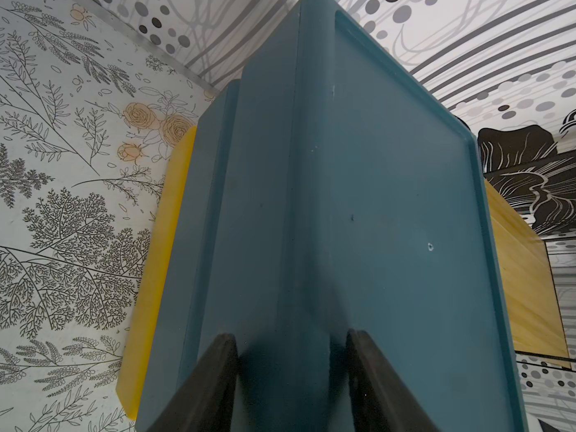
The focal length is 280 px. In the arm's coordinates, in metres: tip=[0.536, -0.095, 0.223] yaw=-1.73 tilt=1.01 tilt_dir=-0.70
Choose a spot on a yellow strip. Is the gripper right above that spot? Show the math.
Yellow strip: at (129, 369)
Where the gripper would land: (287, 343)
Gap right in the picture ≈ -0.011 m
Gap up in the picture ≈ -0.033 m
Picture right, in the arm's axes = (cos(yaw), sin(yaw)) = (cos(-1.73), sin(-1.73)) = (-0.159, -0.987)
Picture up, in the arm's axes = (-sin(yaw), cos(yaw)) = (0.987, -0.159)
Move = gap right · picture right + gap up · picture up = -0.011 · (-0.159, -0.987) + (-0.033) · (0.987, -0.159) = (-0.031, 0.016) m
Goal = tip + move = (0.536, -0.095) + (-0.031, 0.016) = (0.505, -0.079) m
Length of the move = √((-0.031)² + 0.016²) = 0.035 m
Lined up (within 0.02 m)? 0.035 ≥ 0.02, so no
